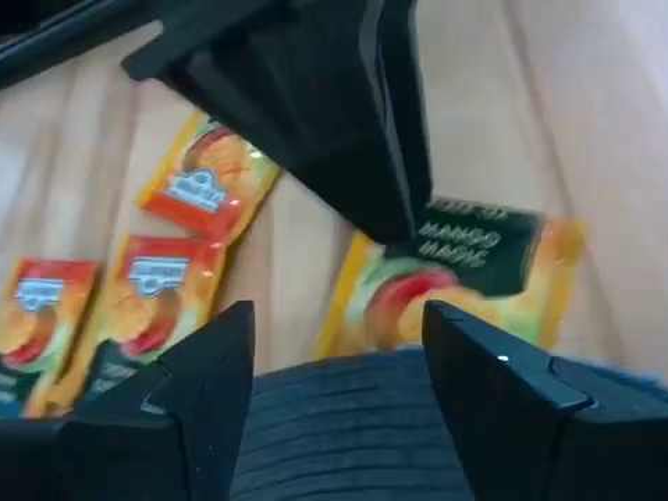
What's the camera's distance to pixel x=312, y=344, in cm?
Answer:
The camera is 14.6 centimetres from pixel x=312, y=344.
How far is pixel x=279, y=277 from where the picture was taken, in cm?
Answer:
16.2 centimetres or so.
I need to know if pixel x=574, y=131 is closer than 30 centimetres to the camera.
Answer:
yep
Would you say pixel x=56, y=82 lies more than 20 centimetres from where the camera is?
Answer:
yep
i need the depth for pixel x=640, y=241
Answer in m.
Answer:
Maybe 0.127 metres.
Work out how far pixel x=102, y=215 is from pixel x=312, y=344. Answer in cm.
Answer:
Somewhere around 13.6 centimetres.
